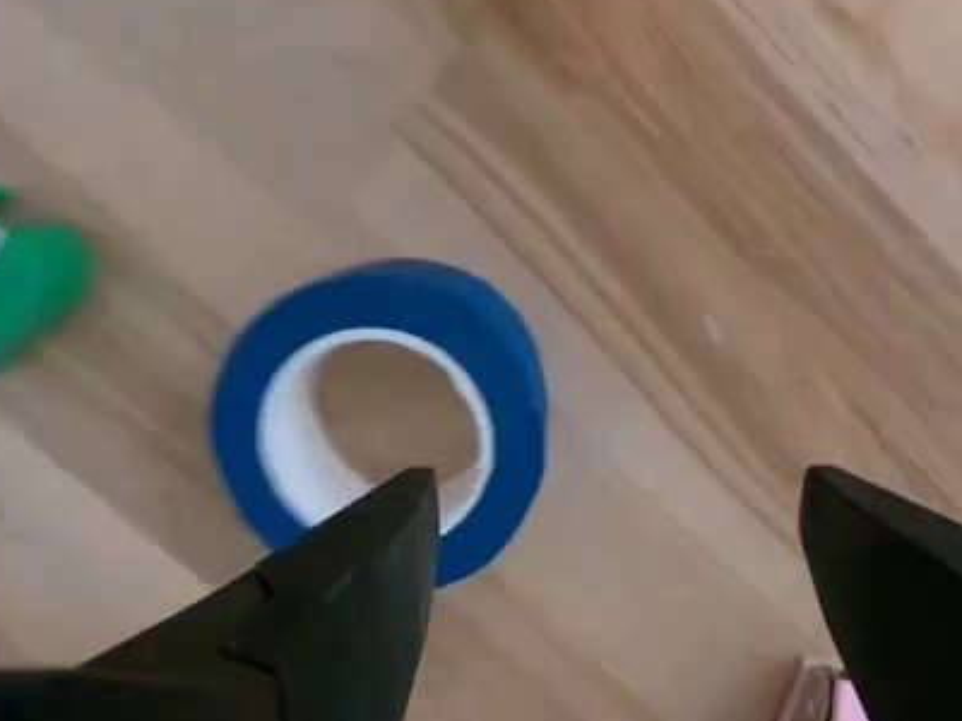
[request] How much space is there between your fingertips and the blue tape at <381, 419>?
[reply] 7.7 centimetres.
